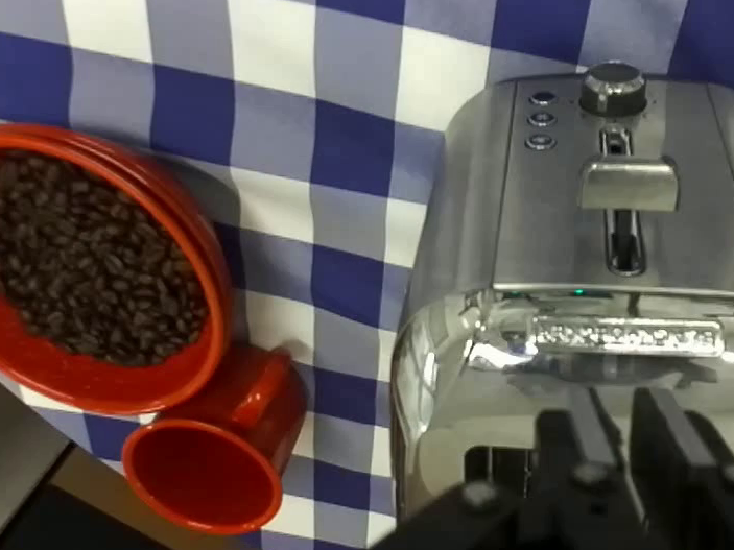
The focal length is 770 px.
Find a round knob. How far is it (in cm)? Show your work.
Location: (615, 82)
Edge pixels: (582, 89), (645, 89)
Size in pixels = 645 − 582 = 63 px
Physical size ≈ 2.5 cm
Distance = focal length × physical size ÷ size in pixels = 770 × 2.5 ÷ 63 = 30.6 cm
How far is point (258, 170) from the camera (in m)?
0.399
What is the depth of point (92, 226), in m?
0.398
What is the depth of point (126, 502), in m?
0.899
